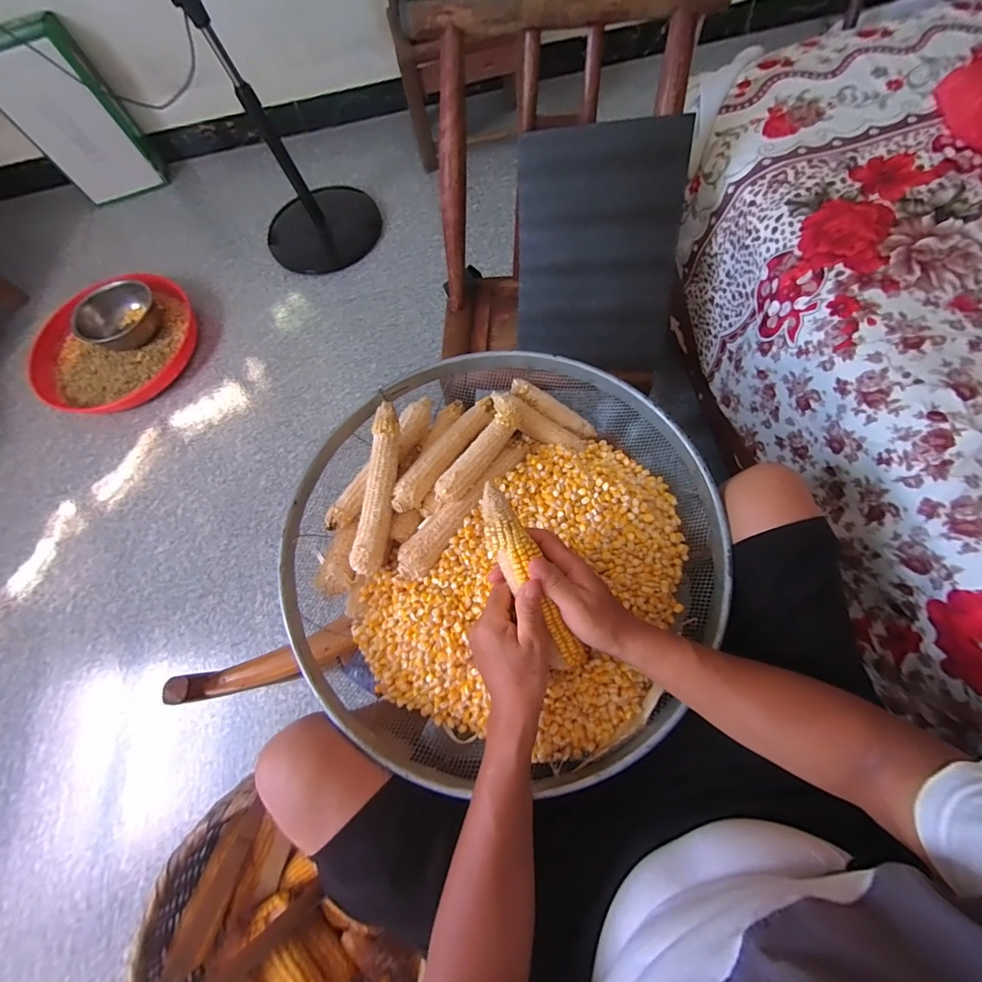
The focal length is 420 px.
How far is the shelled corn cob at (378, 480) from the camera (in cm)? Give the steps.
Endpoints: (393, 405), (364, 578)
Real size: about 21.8 cm
Size in pixels = sqrt((393 - 364)^2 + (578 - 405)^2) = 175 px
Distance from the camera = focal length * real size / size in pixels = 420 * 21.8 / 175 = 52.3 cm
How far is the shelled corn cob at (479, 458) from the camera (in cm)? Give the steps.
Endpoints: (509, 418), (436, 502)
Real size: about 13.9 cm
Size in pixels = sqrt((509 - 436)^2 + (502 - 418)^2) = 111 px
Distance from the camera = focal length * real size / size in pixels = 420 * 13.9 / 111 = 52.6 cm
